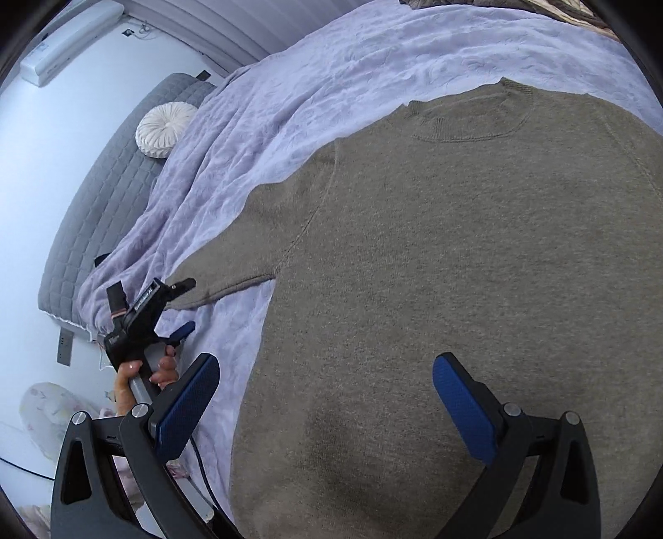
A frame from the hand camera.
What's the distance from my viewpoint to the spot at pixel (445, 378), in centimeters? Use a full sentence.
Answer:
The spot at pixel (445, 378) lies at roughly 9.4 cm from the camera.
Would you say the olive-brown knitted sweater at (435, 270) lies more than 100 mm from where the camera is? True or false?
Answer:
True
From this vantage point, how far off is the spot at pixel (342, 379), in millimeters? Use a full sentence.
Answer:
The spot at pixel (342, 379) has a depth from the camera of 165 mm.
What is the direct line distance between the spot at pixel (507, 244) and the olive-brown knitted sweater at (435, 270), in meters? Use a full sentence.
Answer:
The 3D distance between the spot at pixel (507, 244) and the olive-brown knitted sweater at (435, 270) comes to 0.053 m.
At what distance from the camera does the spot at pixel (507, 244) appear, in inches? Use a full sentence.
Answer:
Relative to the camera, the spot at pixel (507, 244) sits at a depth of 5.1 in.
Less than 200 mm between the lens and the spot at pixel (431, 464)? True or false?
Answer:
True
